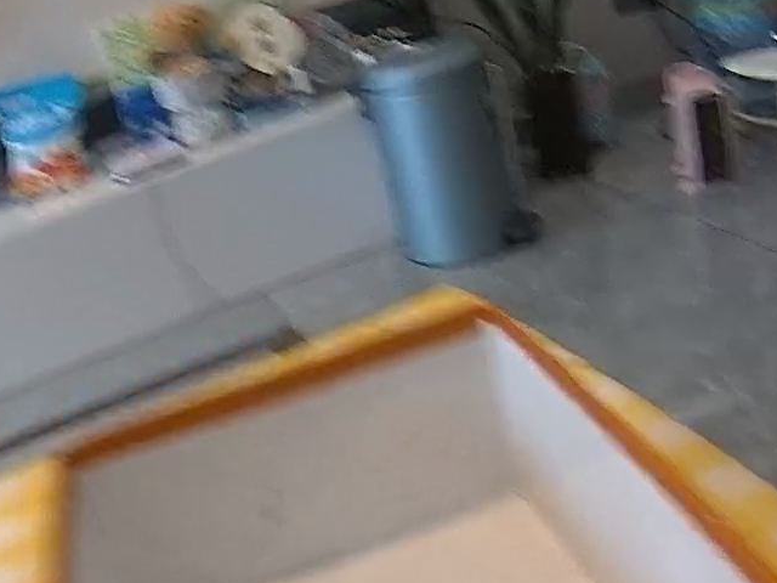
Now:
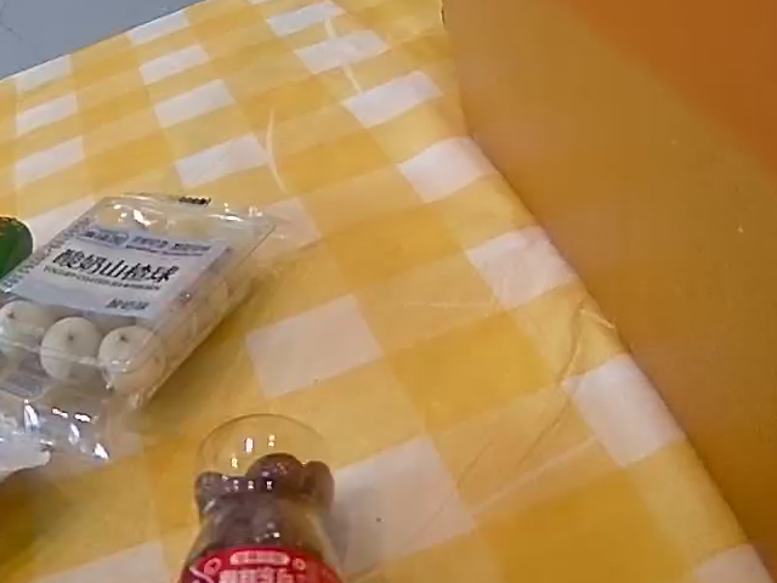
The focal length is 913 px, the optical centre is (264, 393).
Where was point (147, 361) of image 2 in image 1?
out of view
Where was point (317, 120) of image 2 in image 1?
out of view
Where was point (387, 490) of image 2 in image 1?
out of view
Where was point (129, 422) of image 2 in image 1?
out of view
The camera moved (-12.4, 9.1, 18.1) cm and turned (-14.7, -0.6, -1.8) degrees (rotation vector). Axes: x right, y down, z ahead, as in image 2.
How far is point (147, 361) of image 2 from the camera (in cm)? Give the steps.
Match in image 1: out of view, so can't triangulate
Estimated depth ≈ 21.6 cm
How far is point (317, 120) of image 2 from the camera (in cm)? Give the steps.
Match in image 1: out of view, so can't triangulate
Estimated depth ≈ 31.0 cm
